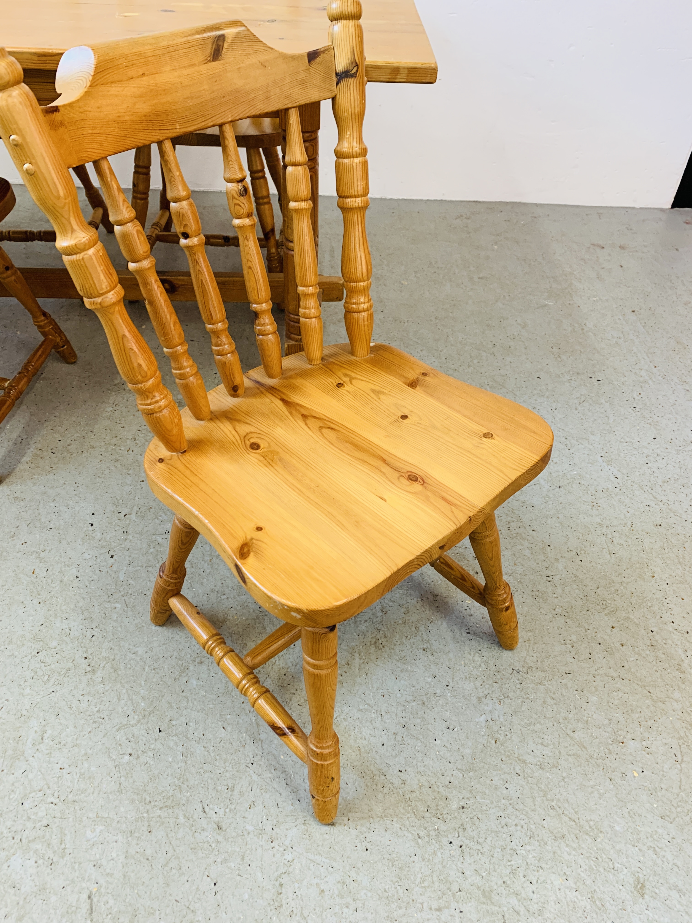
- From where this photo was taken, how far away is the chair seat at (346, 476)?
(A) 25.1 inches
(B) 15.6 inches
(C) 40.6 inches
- C
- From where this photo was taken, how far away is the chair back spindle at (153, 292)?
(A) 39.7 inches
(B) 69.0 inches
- A
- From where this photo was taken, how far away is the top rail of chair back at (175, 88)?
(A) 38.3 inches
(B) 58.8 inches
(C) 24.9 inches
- A
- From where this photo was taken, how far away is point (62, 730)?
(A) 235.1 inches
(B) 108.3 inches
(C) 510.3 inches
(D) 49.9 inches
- D
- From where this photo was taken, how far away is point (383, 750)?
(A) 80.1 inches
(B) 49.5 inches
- B
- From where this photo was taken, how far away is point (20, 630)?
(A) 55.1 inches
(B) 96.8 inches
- A
